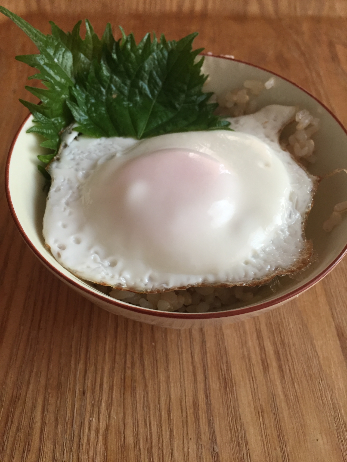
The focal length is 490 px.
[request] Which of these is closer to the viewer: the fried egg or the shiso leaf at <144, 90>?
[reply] The fried egg is closest.
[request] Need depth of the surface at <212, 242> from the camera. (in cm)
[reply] That's 17.1 cm.
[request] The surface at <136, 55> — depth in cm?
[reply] Roughly 20.8 cm.
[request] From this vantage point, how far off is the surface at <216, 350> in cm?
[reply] Depth: 17.6 cm.
